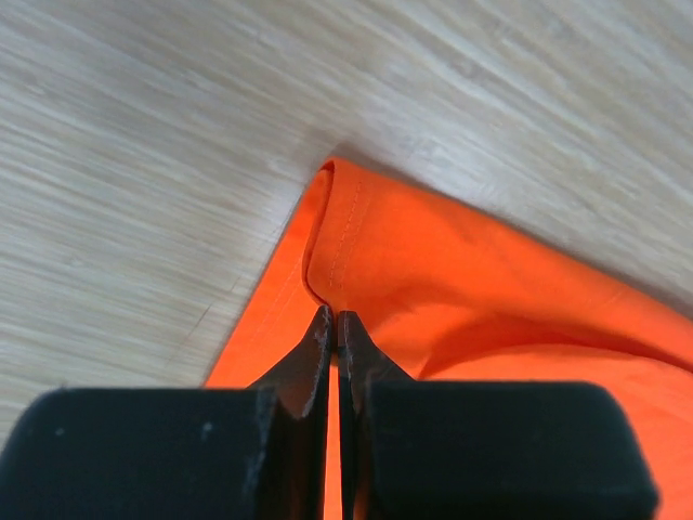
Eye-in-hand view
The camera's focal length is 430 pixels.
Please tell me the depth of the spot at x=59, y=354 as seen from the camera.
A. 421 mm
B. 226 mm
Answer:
B
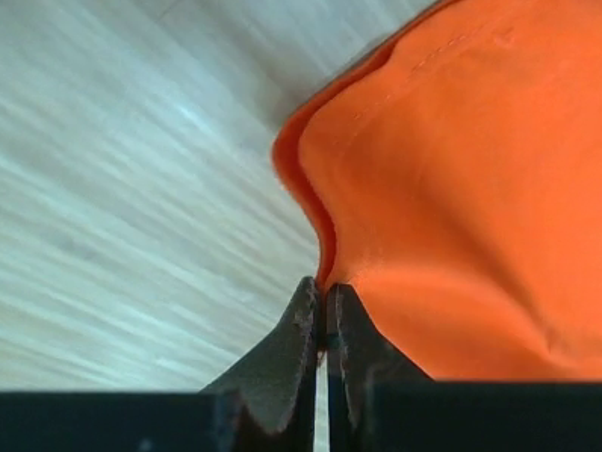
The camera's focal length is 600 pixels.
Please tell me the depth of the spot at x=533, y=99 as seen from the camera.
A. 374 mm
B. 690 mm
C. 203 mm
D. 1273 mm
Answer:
C
